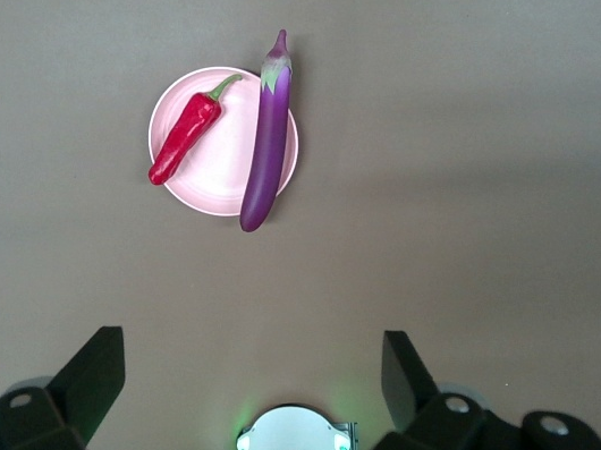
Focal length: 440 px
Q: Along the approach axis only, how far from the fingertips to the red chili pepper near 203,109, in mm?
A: Roughly 403 mm.
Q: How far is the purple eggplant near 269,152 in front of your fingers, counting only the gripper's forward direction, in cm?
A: Roughly 37.4 cm.
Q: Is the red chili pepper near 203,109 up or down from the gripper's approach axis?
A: Up.
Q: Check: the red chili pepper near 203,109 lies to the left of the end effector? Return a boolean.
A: True
